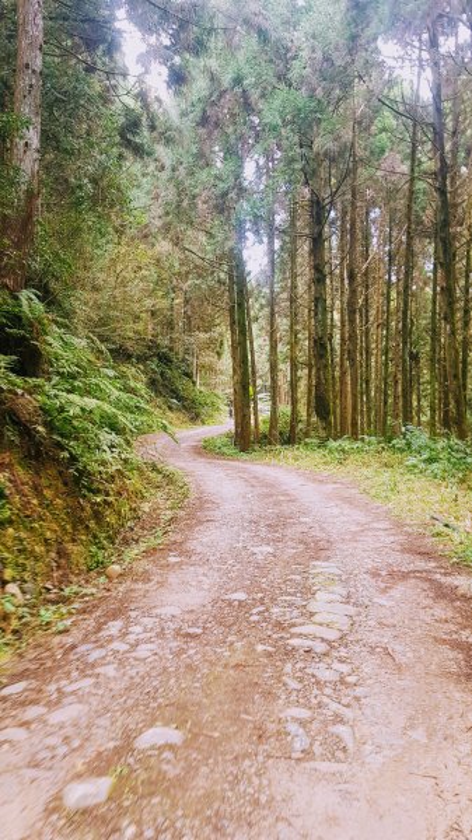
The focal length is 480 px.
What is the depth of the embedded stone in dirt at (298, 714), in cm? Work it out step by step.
Edges: (282, 711), (311, 715)
Physical span ≈ 13.6 cm
Span in the image = √((311 − 282)² + (715 − 711)²) = 29 px
Distance = focal length × physical span ÷ span in the image = 480 × 13.6 ÷ 29 = 225.1 cm
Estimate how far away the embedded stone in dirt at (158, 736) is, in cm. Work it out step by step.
Edges: (134, 742), (183, 736)
Physical span ≈ 21.1 cm
Span in the image = √((183 − 134)² + (742 − 736)²) = 49 px
Distance = focal length × physical span ÷ span in the image = 480 × 21.1 ÷ 49 = 206.7 cm
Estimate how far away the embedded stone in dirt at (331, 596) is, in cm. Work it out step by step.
Edges: (314, 595), (345, 595)
Physical span ≈ 22.8 cm
Span in the image = 345 − 314 = 31 px
Distance = focal length × physical span ÷ span in the image = 480 × 22.8 ÷ 31 = 353.0 cm
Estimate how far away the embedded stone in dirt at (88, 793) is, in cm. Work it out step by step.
Edges: (62, 799), (112, 786)
Physical span ≈ 18.8 cm
Span in the image = √((112 − 62)² + (799 − 786)²) = 52 px
Distance = focal length × physical span ÷ span in the image = 480 × 18.8 ÷ 52 = 173.5 cm
